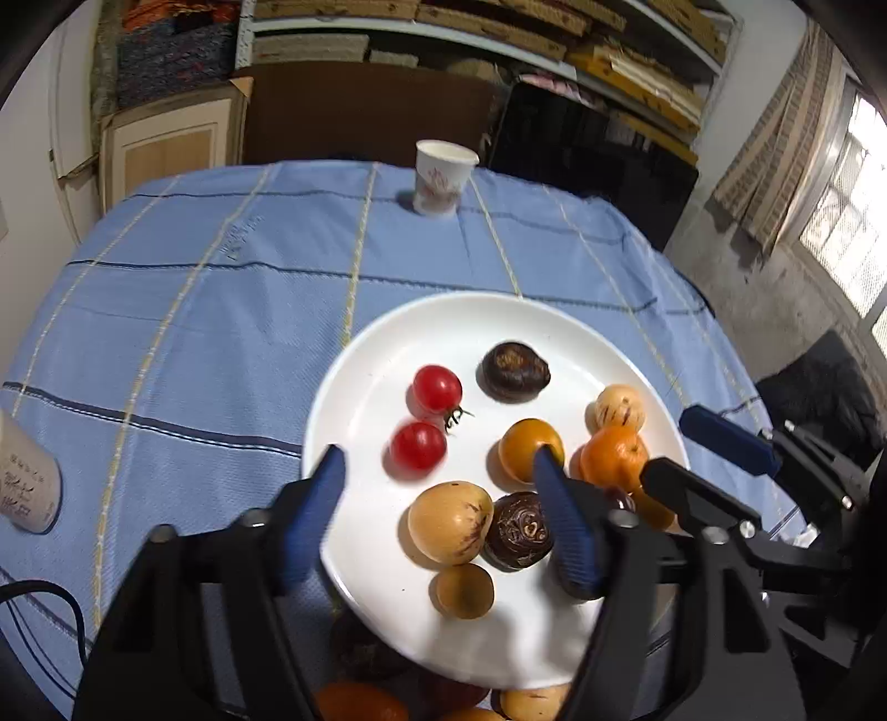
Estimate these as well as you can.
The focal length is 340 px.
<question>A graduated filter darkens the photo progressively toward its top edge. Which of the paper cup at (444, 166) or the red tomato at (420, 444) gets darkened more?
1. the red tomato
2. the paper cup</question>
<answer>2</answer>
<question>If I tell someone to run a cable straight from the camera to one object, which needs more cable, the paper cup or the red tomato at (420, 444)?
1. the red tomato
2. the paper cup</question>
<answer>2</answer>
<question>When sorting by increasing size, is it an error if the red tomato at (420, 444) comes later than the paper cup?
1. yes
2. no</question>
<answer>1</answer>
<question>Suppose a depth-based mist overlay is applied to the picture. Which of the red tomato at (420, 444) or the paper cup would be hidden more by the mist?
1. the red tomato
2. the paper cup</question>
<answer>2</answer>
